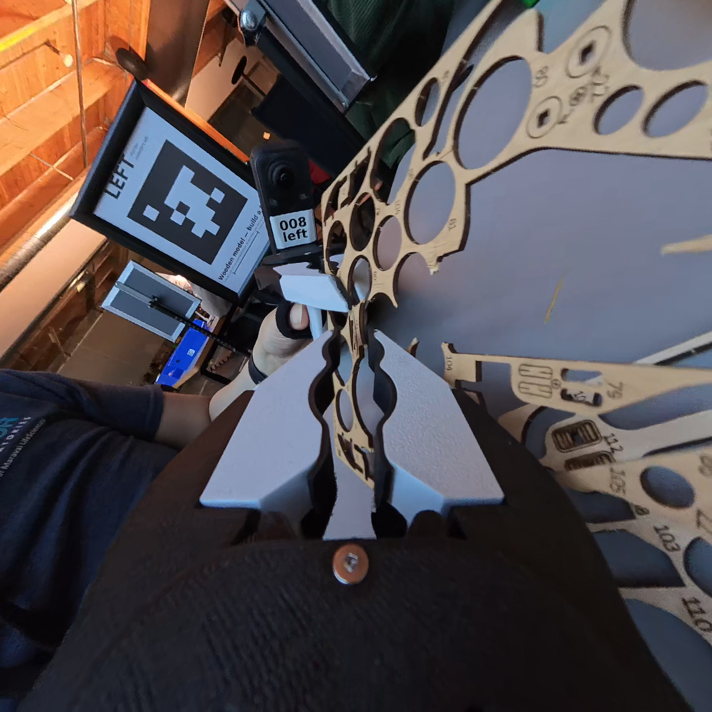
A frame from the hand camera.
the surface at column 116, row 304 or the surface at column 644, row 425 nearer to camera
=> The surface at column 644, row 425
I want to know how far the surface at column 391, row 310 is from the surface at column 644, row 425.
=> 165mm
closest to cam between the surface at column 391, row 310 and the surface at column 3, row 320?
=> The surface at column 391, row 310
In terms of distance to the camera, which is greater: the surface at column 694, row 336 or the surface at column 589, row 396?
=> The surface at column 694, row 336
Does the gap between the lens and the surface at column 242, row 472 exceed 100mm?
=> Nope
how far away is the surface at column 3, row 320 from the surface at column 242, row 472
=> 5396mm
